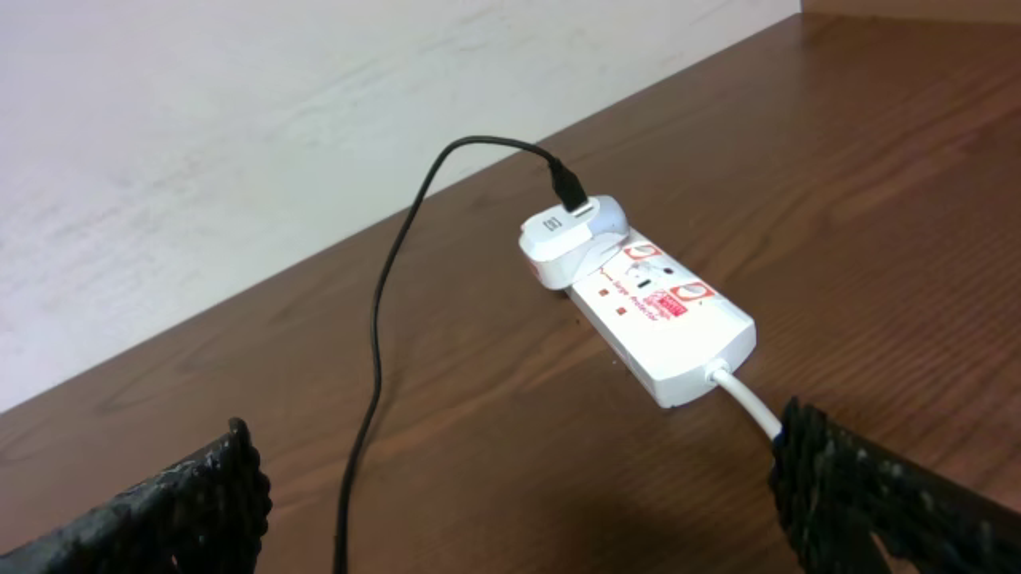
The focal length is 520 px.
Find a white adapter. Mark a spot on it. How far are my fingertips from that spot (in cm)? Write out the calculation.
Where the fingertips would meet: pixel (504, 474), depth ≈ 9.5 cm
White adapter: pixel (571, 239), depth ≈ 32.0 cm
Forward = object depth - fingertip depth = 32.0 - 9.5 = 22.5 cm
Right of the fingertips ≈ 4.1 cm
Down from the fingertips ≈ -6.2 cm
Distance = sqrt(forward^2 + right^2 + down^2) = sqrt(22.5^2 + 4.1^2 + (-6.2)^2) = 23.7 cm
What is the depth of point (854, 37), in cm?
50.2
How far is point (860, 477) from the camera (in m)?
0.072
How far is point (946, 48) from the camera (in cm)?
42.3
